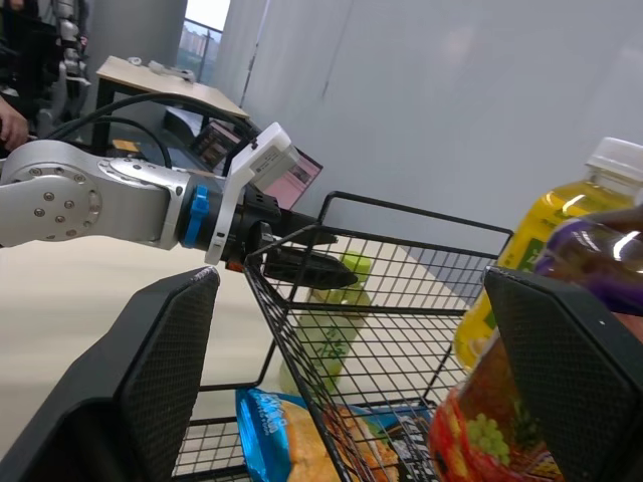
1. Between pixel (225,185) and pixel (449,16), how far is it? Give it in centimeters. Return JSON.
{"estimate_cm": 83.7}
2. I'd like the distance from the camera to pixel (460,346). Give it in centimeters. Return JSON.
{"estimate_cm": 22.7}
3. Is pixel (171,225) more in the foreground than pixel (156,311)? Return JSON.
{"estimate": false}
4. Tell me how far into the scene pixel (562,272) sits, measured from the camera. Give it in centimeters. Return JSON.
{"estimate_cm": 12.9}
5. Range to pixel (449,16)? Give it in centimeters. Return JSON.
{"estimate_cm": 87.3}
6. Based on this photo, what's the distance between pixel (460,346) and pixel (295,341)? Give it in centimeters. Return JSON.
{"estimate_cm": 9.7}
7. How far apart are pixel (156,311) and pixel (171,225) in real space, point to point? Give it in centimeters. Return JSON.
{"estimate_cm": 21.2}
